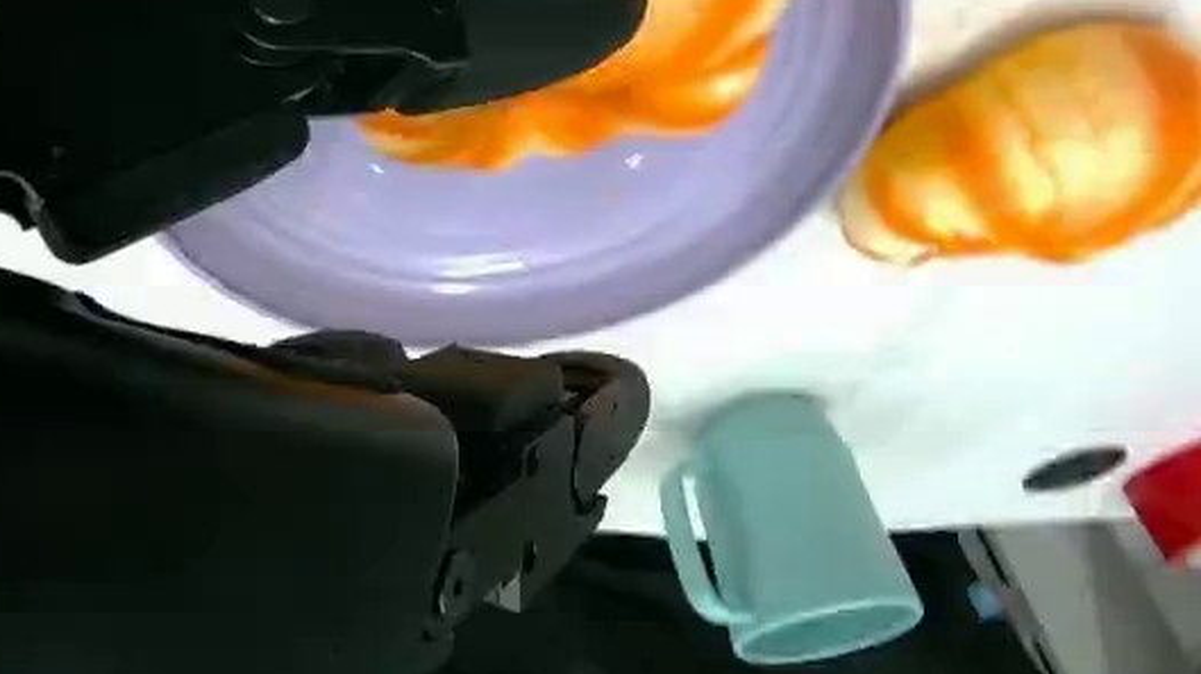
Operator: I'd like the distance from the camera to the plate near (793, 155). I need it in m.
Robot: 0.255 m
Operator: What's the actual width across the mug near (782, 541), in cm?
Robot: 9.1 cm
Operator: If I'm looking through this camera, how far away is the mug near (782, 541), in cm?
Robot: 35.9 cm
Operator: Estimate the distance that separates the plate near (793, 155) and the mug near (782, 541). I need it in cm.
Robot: 18.5 cm
